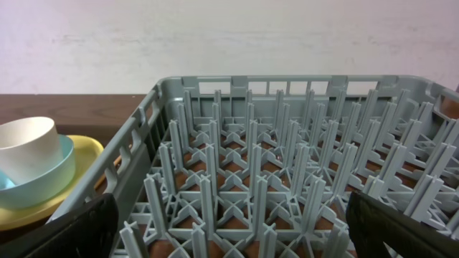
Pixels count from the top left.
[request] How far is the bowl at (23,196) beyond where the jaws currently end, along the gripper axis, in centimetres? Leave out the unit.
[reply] 14.6
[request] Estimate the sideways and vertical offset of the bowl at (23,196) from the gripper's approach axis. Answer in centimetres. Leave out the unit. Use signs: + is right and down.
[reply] [-24.8, 12.0]
